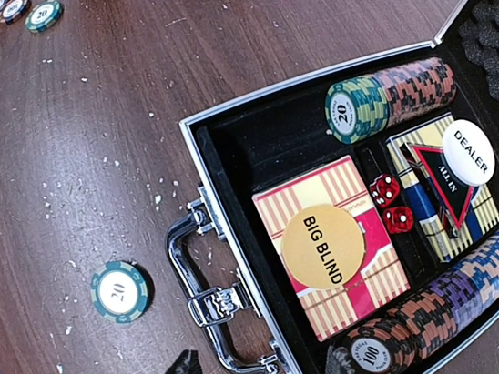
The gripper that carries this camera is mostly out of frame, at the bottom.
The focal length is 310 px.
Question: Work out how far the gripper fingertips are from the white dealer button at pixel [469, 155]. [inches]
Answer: ~7.1 inches

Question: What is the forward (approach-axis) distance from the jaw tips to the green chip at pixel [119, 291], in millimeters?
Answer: ~73 millimeters

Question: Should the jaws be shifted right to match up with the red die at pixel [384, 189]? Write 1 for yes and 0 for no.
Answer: 1

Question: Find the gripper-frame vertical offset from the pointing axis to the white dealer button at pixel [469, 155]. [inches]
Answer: Up by 1.7 inches

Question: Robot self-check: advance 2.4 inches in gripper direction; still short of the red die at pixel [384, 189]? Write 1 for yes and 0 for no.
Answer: 1

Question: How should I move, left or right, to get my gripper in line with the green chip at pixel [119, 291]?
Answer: Left

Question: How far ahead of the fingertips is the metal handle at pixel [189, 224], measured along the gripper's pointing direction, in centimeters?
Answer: ~8.7 centimeters

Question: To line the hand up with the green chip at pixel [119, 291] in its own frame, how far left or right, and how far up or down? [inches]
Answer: Left by 3.5 inches, down by 1.4 inches

